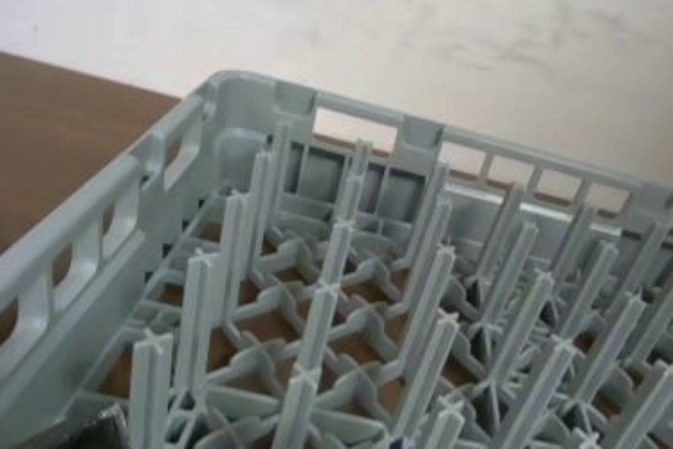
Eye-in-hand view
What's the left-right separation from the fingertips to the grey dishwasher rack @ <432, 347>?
Right 1.0 cm

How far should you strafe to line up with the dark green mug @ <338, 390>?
Not in the image

